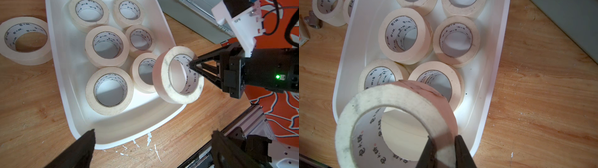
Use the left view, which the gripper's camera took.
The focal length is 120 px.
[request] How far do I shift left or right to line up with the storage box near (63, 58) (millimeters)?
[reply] Roughly 210mm left.
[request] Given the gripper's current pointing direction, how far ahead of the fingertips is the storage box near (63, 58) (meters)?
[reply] Estimated 0.200m.
